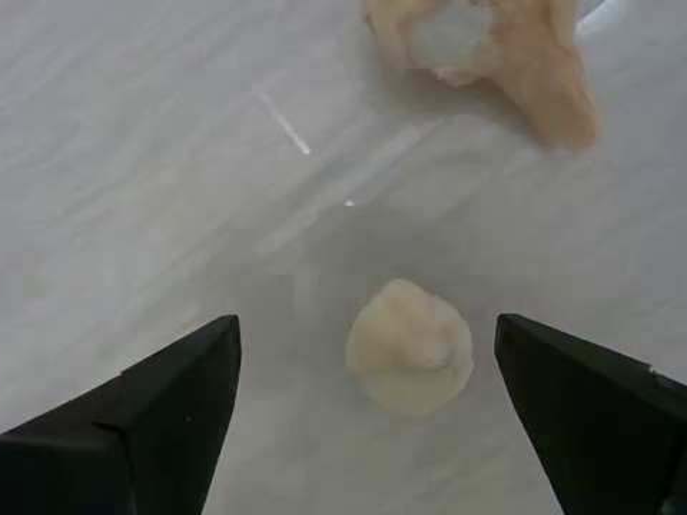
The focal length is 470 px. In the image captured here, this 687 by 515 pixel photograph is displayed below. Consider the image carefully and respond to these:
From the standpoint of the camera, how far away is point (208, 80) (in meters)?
0.142

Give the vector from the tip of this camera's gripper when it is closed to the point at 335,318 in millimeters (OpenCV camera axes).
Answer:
(-8, -1, 33)

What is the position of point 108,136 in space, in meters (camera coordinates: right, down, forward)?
(-0.074, -0.038, 0.143)

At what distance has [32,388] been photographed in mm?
145

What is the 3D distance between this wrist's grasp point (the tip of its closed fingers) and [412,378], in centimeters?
4.0

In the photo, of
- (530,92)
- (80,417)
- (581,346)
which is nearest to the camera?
(80,417)

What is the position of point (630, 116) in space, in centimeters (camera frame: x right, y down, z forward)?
(8.5, -4.2, 14.1)

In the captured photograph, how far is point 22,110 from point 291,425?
132 millimetres

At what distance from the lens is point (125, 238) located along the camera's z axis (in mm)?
143

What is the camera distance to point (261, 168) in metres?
0.142

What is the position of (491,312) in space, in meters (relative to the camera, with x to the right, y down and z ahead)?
(0.045, 0.017, 0.143)

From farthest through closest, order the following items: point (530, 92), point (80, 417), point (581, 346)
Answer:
point (530, 92), point (581, 346), point (80, 417)

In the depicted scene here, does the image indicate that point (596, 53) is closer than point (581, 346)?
No

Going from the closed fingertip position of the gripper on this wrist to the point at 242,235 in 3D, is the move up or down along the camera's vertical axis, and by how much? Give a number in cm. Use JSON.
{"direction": "up", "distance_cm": 2.7}

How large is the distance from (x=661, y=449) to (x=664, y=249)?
0.100 metres

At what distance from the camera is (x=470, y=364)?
14.3cm

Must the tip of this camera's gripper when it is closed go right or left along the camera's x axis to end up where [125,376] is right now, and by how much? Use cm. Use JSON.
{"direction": "left", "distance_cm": 4.0}

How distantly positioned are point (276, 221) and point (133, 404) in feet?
0.281

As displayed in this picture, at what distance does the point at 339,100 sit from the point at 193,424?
10.1 cm

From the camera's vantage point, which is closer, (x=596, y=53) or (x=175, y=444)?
(x=175, y=444)

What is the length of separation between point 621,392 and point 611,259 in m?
0.085

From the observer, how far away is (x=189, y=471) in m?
0.080

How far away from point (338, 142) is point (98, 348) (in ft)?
0.329

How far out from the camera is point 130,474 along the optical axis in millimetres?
61

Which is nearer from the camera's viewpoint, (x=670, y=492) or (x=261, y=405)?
(x=670, y=492)

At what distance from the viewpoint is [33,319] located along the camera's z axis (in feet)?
0.474

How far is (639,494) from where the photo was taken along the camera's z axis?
66 millimetres
